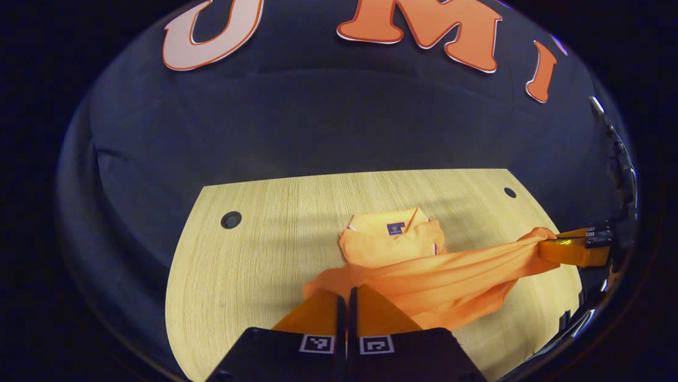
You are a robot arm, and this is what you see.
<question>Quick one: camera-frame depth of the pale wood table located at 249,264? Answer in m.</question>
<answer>0.359</answer>
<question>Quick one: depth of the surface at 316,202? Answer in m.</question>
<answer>0.492</answer>
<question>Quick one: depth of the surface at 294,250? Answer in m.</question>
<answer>0.394</answer>
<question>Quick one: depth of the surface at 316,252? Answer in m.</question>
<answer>0.390</answer>
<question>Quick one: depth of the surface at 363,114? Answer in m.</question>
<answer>0.357</answer>
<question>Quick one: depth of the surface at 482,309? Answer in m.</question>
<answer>0.179</answer>
